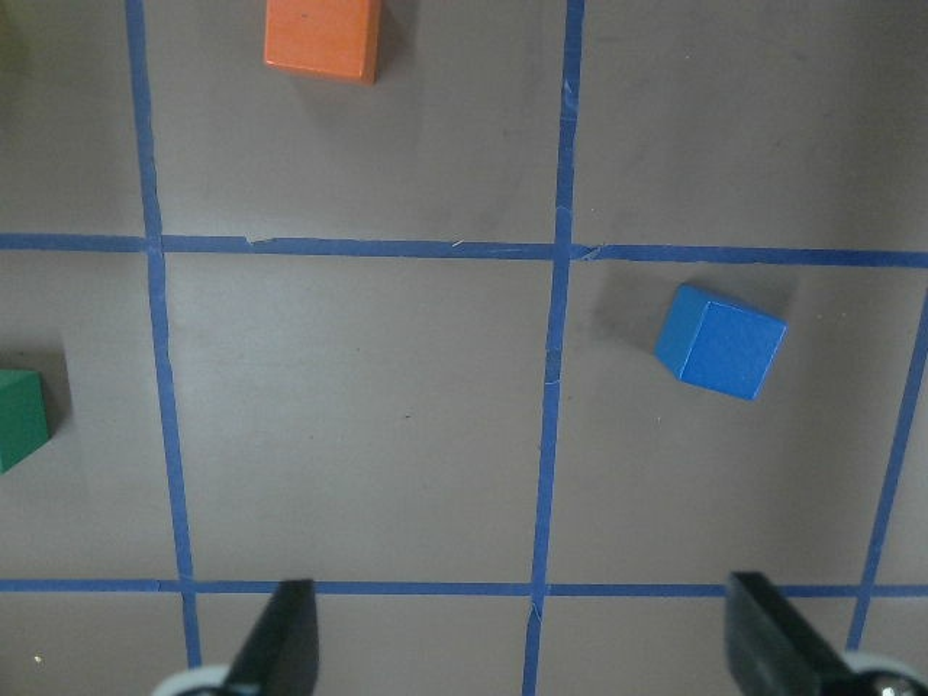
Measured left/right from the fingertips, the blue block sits 12.6 centimeters right.
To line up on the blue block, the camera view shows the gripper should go up.
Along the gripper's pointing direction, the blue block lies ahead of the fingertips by 22.0 centimeters.
